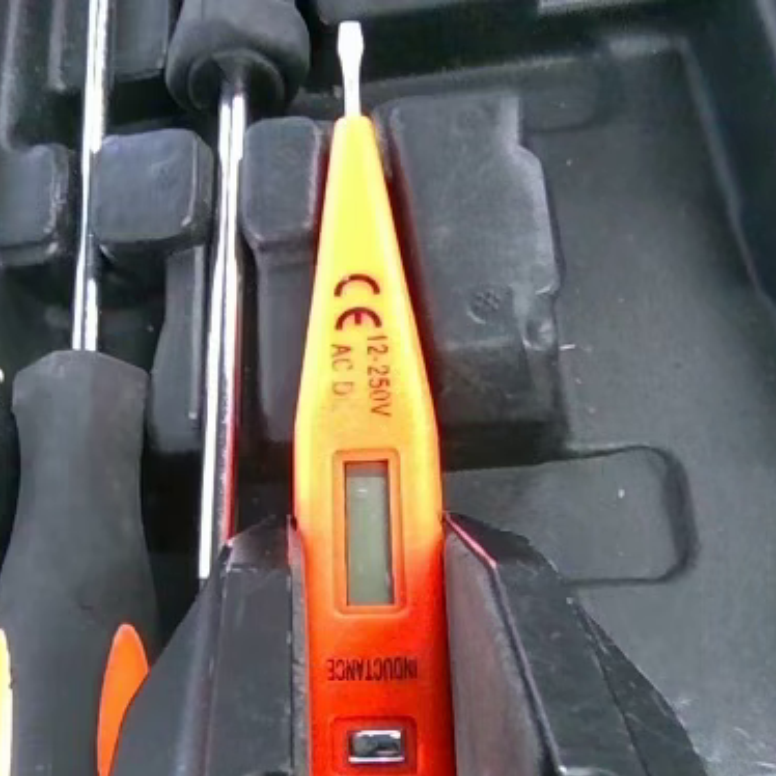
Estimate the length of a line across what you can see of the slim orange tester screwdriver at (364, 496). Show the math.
Actual size ≈ 1.7 cm
Edge pixels: (294, 498), (440, 494)
Size in the image = √((440 - 294)² + (498 - 494)²) = 146 px
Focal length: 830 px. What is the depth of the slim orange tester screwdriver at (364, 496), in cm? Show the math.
Distance from the camera = focal length · actual size / size in the image = 830 · 1.7 / 146 = 9.7 cm
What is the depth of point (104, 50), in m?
0.140
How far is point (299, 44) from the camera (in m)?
0.129
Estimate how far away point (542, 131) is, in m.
0.132
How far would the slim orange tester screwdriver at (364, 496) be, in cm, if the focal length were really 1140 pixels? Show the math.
Distance from the camera = focal length · actual size / size in the image = 1140 · 1.7 / 146 = 13.3 cm
